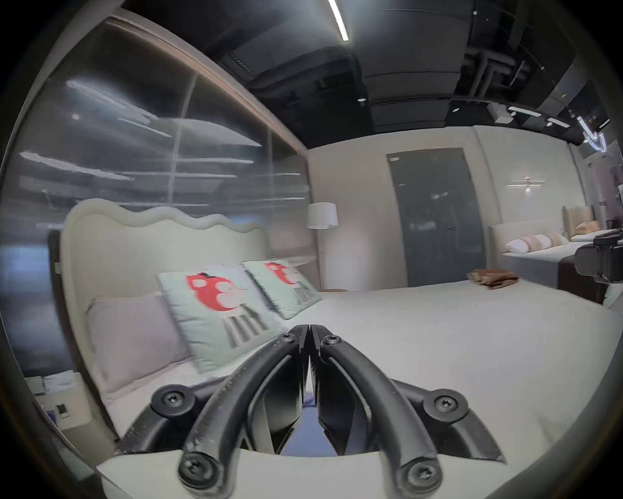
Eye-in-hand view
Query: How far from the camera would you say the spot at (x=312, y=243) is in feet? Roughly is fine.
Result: About 10 feet
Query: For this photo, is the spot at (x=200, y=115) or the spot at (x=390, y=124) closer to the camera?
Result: The spot at (x=200, y=115)
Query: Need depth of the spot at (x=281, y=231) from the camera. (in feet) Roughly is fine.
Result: About 7 feet
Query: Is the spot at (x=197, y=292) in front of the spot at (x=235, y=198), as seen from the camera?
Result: Yes
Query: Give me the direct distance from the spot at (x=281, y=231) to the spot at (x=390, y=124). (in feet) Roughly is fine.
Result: About 8 feet
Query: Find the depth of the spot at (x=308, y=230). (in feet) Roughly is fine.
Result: About 9 feet
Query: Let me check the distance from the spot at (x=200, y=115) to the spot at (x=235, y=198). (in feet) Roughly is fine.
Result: About 3 feet
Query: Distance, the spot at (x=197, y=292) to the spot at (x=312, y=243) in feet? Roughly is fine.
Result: About 8 feet
